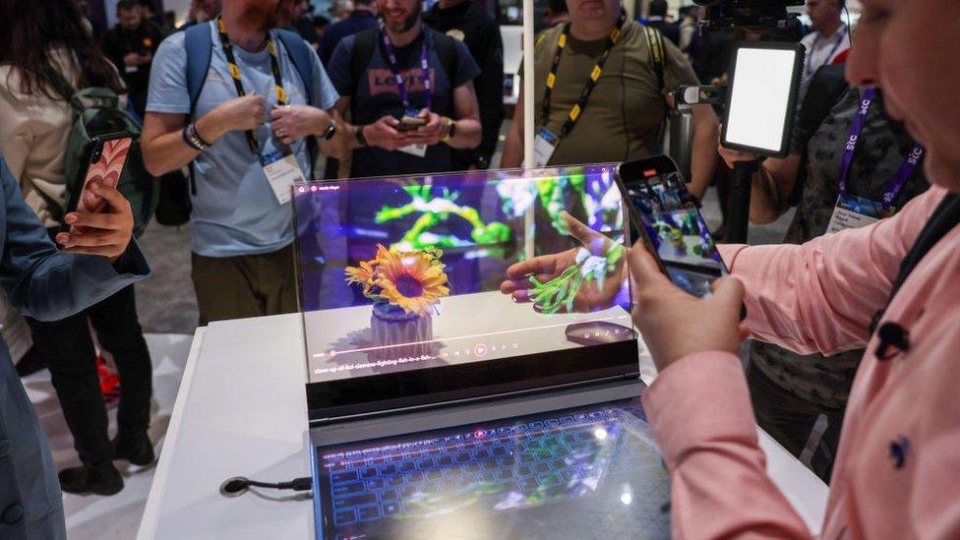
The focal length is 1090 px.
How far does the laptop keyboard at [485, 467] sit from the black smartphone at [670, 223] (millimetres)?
331 mm
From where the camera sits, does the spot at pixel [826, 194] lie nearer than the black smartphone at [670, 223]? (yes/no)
no
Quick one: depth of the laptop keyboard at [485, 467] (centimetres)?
115.1 cm
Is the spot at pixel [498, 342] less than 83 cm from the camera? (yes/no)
no
